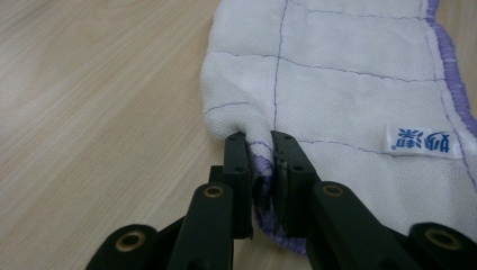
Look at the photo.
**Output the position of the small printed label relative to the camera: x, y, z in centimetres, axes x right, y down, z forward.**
[7.1, 0.2, 10.0]

